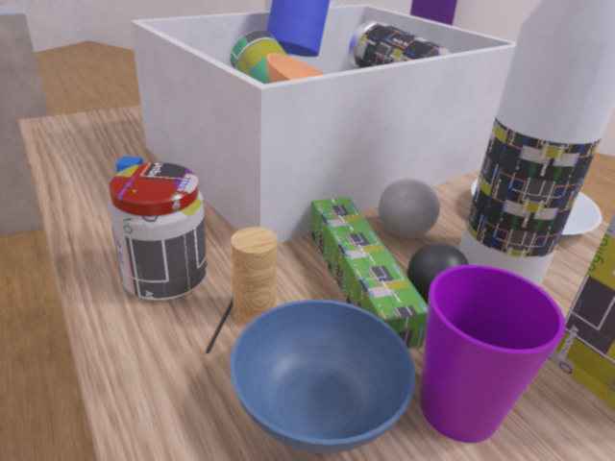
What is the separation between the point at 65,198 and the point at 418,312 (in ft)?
1.407

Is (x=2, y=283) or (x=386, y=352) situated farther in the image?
(x=2, y=283)

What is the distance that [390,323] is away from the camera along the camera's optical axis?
0.387m

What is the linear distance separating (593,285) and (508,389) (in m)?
0.119

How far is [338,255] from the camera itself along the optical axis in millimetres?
464

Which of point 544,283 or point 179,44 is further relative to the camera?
point 179,44

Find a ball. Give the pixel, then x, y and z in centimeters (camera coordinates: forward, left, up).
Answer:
(408,207), at (51.2, -10.4, 2.3)

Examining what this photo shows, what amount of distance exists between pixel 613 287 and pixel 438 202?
0.206m

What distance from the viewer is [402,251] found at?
0.533m

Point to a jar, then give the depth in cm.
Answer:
(159,230), 39.9 cm

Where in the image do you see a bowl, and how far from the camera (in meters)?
(322, 375), 0.381 meters

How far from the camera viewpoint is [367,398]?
1.190 ft

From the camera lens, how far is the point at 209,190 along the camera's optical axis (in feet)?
1.899

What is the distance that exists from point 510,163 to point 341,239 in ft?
0.535

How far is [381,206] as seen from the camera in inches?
20.96

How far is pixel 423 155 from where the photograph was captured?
24.24 inches

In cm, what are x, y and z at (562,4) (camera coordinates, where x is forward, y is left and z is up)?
(37.0, -19.0, 16.8)

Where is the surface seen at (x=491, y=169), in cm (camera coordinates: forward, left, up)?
(45.2, -16.7, 5.5)

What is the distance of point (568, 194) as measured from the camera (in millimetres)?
433

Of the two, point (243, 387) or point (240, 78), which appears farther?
point (240, 78)
